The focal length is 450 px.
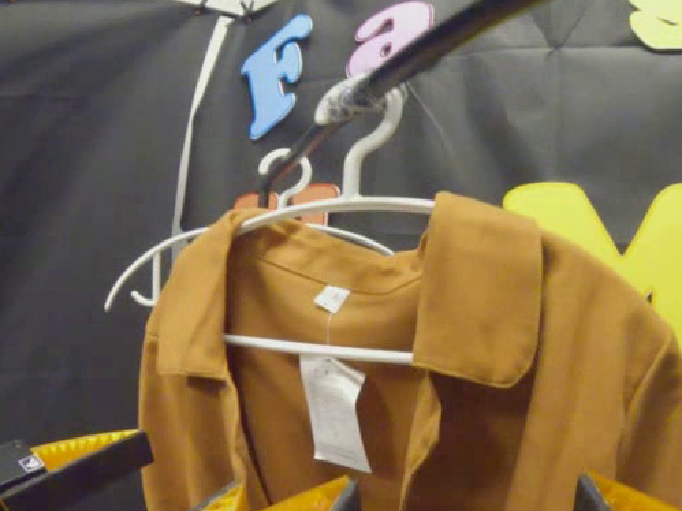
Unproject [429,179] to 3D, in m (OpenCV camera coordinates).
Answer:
(0.146, -0.149, 0.735)

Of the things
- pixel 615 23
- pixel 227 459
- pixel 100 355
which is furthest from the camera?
pixel 100 355

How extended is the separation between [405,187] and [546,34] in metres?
0.424

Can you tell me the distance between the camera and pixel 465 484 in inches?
7.96

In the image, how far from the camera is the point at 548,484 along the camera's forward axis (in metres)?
0.166

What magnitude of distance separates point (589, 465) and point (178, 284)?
0.283 m

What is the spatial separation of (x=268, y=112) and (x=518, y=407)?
997 mm

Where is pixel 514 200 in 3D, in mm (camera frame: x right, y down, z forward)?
(262, -102, 636)

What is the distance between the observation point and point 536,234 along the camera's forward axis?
20.1 centimetres

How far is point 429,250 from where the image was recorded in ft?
0.686

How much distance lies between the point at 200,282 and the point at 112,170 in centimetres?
87.9

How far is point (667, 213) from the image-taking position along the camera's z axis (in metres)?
0.486

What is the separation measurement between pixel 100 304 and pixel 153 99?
0.596 metres

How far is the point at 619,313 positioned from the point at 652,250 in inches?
17.22

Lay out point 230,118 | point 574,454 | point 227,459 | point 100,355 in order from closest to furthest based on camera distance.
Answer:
point 574,454 < point 227,459 < point 100,355 < point 230,118

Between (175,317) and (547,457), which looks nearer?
(547,457)

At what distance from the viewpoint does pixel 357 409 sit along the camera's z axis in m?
0.263

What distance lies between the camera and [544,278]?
19.5 cm

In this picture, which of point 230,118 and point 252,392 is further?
point 230,118

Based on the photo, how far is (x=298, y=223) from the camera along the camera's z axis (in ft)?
1.035

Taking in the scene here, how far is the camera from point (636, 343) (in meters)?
0.164

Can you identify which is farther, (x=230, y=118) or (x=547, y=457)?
(x=230, y=118)

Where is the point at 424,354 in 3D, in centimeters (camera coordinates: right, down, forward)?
(3.6, 5.0, 18.8)
